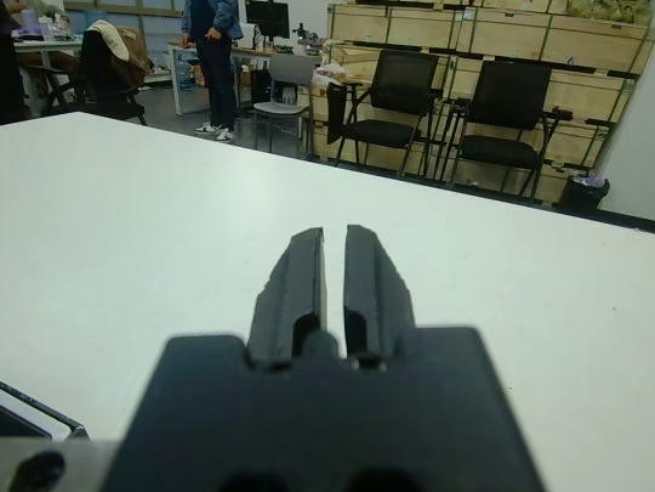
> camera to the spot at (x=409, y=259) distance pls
roughly 39.6 cm
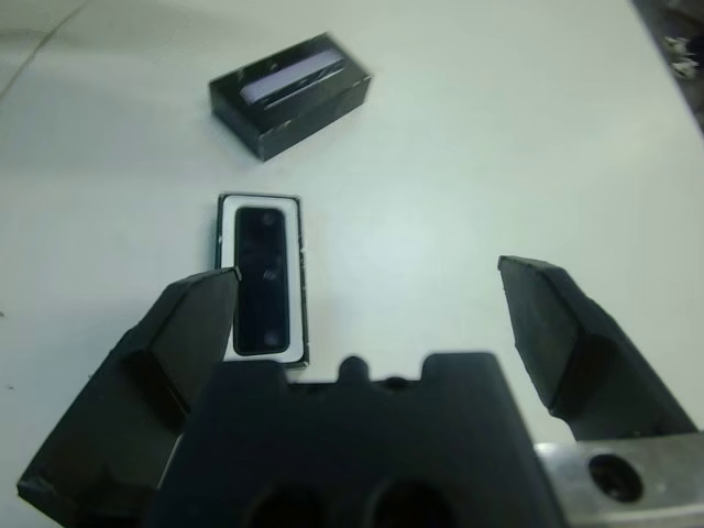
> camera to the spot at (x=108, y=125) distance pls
roughly 21.6 cm
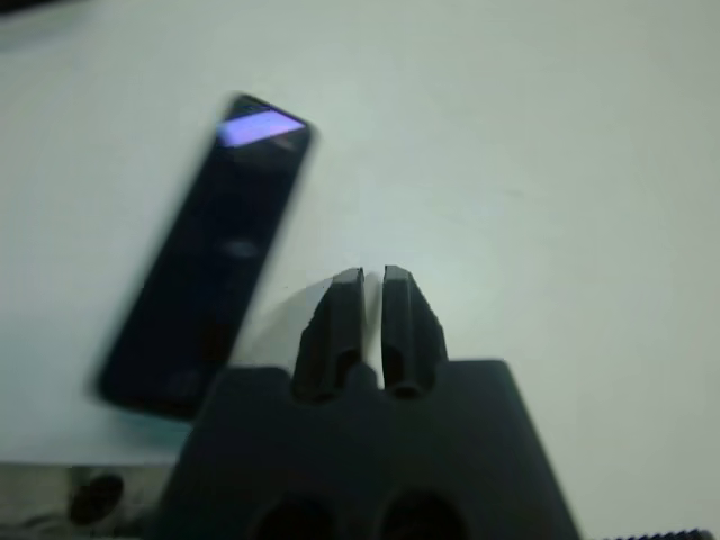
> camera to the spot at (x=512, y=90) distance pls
roughly 15.8 cm
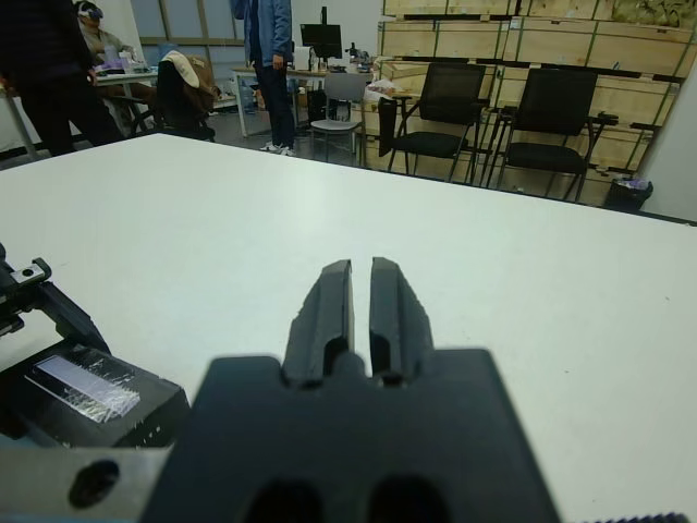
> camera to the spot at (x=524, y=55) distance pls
roughly 207.4 cm
